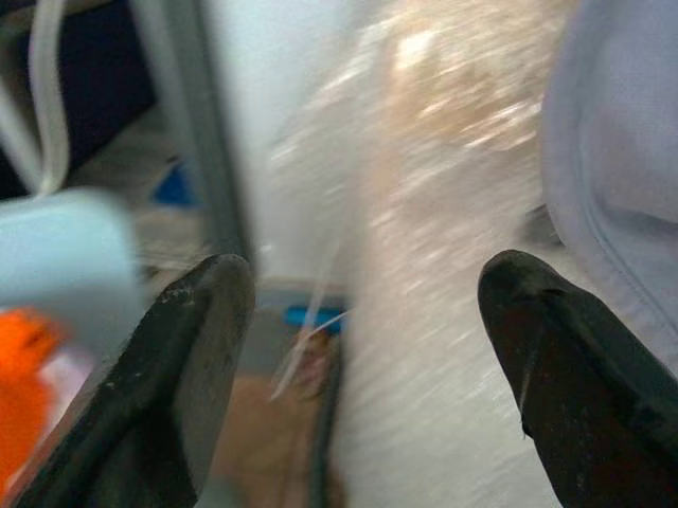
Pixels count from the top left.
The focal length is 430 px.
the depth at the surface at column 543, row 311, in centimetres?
7.4
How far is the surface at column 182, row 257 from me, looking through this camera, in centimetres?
104.5
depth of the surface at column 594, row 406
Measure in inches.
2.5
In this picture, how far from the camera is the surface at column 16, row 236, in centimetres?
28.2
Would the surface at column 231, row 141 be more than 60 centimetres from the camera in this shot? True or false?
True.
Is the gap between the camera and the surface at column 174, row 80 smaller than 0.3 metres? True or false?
False.
